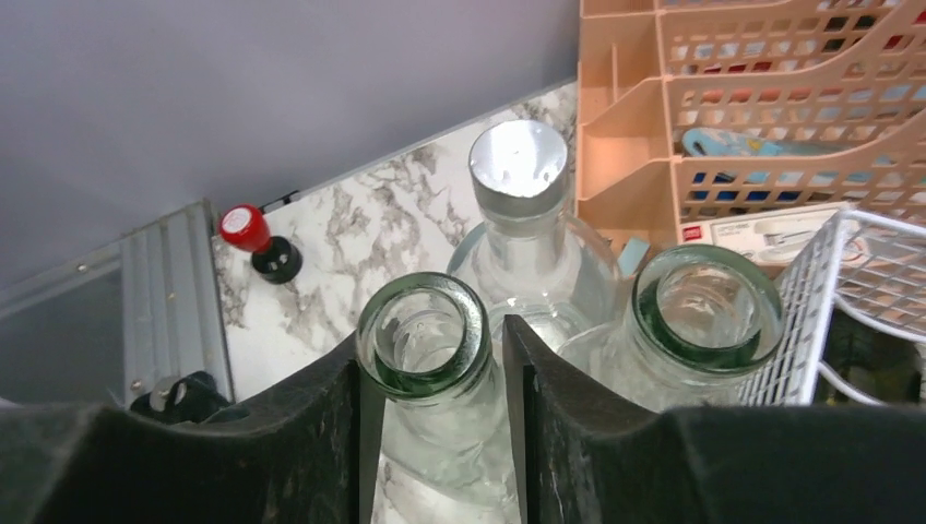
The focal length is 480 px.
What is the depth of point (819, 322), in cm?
19.2
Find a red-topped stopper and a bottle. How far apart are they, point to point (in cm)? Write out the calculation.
Red-topped stopper: pixel (242, 228), depth: about 37.1 cm
Bottle: pixel (535, 262), depth: about 18.1 cm
Offset across the image: about 20.3 cm
Depth offset = 37.1 - 18.1 = 19.0 cm
Distance = sqrt(offset across the image^2 + depth offset^2) = sqrt(20.3^2 + 19.0^2) = 27.8 cm
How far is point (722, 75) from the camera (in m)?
0.345
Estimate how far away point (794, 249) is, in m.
0.304
